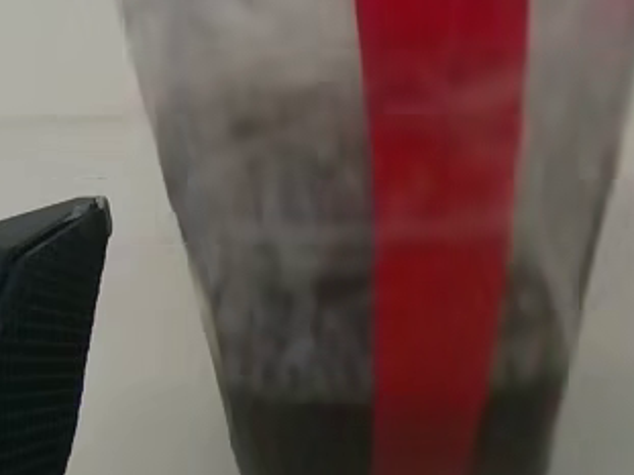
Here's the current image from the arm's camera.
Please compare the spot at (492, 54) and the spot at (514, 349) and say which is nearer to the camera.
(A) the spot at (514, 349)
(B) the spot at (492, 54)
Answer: B
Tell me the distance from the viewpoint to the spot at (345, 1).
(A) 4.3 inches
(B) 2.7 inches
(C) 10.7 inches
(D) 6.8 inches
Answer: B
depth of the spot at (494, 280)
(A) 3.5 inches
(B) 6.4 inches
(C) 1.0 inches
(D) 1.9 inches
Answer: A
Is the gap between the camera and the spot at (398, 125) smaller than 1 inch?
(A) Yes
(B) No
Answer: B
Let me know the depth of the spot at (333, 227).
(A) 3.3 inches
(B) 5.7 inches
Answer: A
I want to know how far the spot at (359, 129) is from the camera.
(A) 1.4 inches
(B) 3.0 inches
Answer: B
